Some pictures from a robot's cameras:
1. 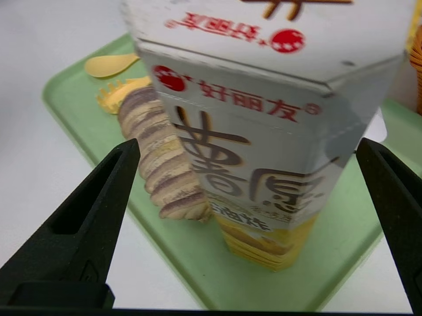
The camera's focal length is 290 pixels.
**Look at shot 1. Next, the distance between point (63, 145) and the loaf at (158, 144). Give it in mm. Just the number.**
134

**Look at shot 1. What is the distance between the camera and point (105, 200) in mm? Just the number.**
93

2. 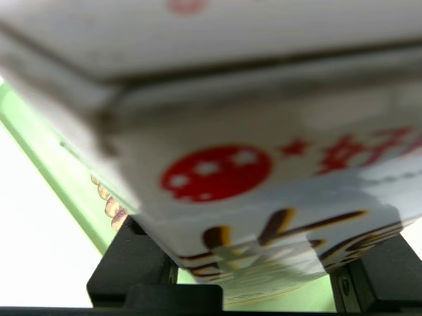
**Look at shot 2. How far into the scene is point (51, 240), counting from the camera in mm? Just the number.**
238

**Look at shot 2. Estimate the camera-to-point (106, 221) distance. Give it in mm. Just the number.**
241

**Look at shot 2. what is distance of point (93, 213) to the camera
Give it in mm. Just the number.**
245

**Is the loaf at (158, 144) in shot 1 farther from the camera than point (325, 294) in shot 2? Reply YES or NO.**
YES

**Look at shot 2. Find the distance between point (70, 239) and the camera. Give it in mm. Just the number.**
238

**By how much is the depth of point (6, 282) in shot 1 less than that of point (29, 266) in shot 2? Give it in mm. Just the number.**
162

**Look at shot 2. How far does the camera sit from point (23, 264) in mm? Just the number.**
229

